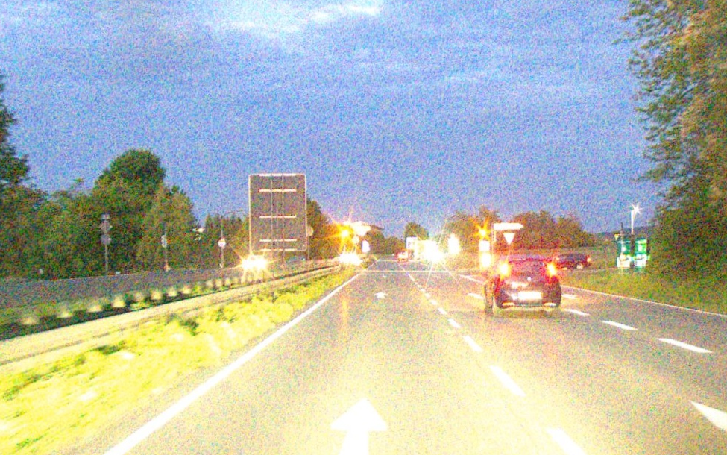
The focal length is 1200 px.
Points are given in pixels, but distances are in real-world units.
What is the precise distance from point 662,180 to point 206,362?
3278 cm

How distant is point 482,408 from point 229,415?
8.41ft

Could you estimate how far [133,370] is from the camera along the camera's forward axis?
12.5 meters

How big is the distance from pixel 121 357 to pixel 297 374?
2.52 m

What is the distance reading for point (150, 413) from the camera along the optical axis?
38.5ft

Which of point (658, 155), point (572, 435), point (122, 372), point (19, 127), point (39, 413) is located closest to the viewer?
point (39, 413)

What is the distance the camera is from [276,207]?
5392 cm

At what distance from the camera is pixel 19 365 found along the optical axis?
10771mm

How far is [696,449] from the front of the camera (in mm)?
9727

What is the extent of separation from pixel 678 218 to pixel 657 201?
3.21m

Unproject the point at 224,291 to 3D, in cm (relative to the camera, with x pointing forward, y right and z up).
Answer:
(2410, -277, -121)

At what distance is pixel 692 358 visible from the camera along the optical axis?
59.3ft

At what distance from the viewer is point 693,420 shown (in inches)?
443

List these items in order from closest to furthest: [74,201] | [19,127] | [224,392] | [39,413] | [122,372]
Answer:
1. [39,413]
2. [122,372]
3. [224,392]
4. [19,127]
5. [74,201]

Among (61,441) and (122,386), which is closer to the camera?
(61,441)

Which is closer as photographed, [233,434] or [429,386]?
[233,434]

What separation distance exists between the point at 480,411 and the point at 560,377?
373 cm

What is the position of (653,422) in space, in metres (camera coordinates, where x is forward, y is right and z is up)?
(11.07, 2.69, -1.73)

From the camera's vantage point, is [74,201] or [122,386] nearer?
[122,386]

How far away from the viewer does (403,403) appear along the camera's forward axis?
12570 millimetres

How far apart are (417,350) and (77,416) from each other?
9904 mm

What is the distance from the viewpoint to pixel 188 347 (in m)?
15.8

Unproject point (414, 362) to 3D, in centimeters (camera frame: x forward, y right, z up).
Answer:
(1741, 75, -187)
